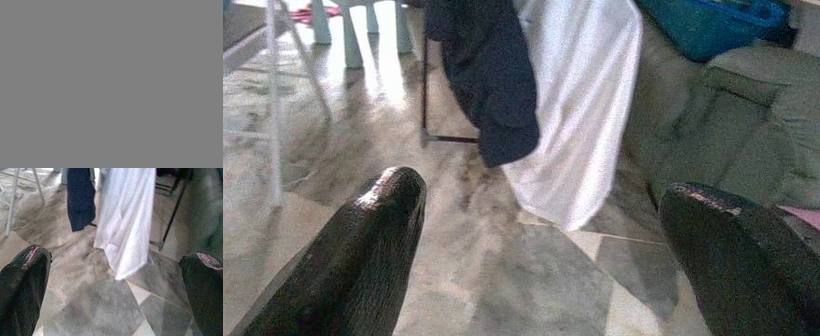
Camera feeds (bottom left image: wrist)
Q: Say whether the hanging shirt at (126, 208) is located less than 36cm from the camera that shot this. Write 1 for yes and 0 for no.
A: 0
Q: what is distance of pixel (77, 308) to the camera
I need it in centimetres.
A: Its depth is about 89.2cm.
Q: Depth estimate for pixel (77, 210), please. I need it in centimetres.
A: That's 60.5cm.
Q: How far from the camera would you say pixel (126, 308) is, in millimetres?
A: Its depth is about 922mm.
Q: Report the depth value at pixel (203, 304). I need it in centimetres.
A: 8.4cm or so.
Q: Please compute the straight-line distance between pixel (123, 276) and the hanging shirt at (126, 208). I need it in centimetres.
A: Close to 26.4cm.
